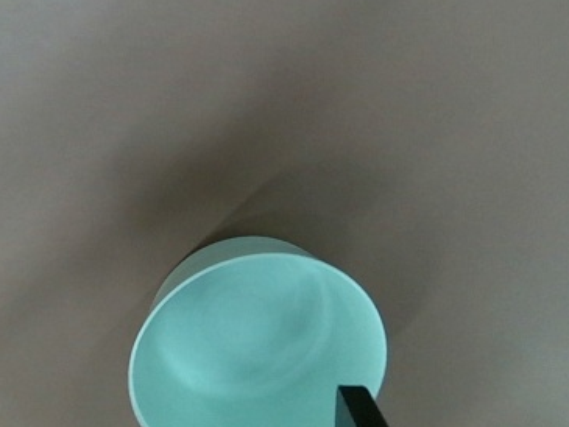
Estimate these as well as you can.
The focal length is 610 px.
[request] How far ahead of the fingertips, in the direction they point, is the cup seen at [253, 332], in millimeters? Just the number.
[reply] 155
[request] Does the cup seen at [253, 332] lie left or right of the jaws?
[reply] right
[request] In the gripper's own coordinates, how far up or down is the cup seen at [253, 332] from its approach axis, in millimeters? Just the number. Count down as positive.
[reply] 40
